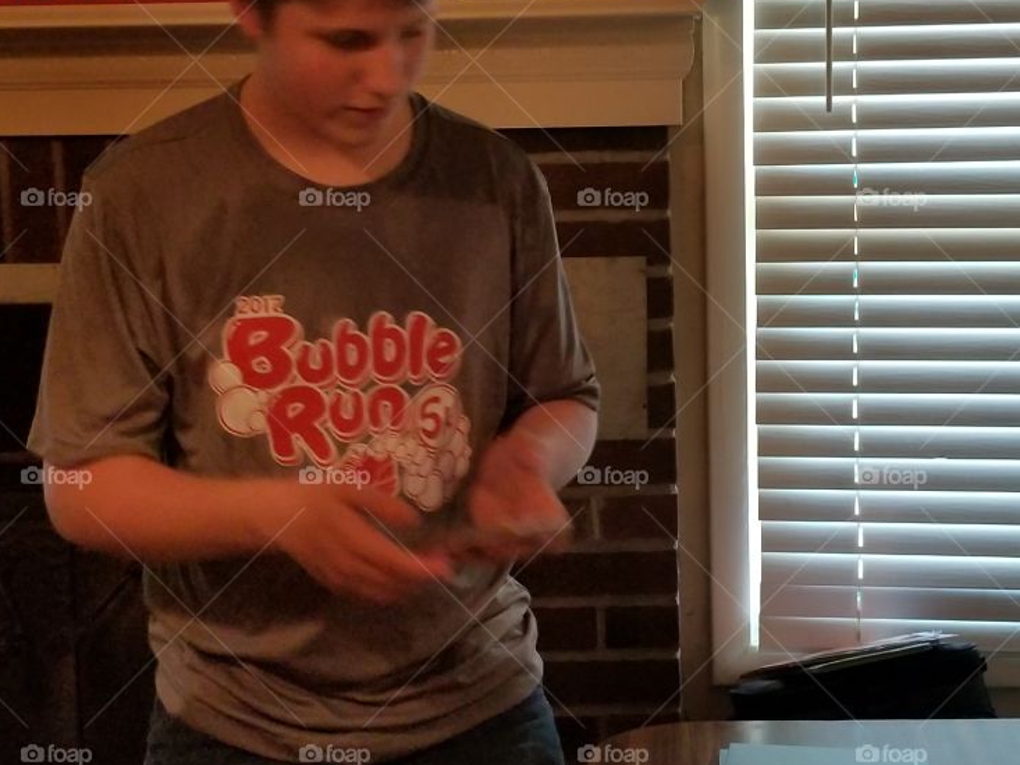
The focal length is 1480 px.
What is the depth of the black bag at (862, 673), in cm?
201.4
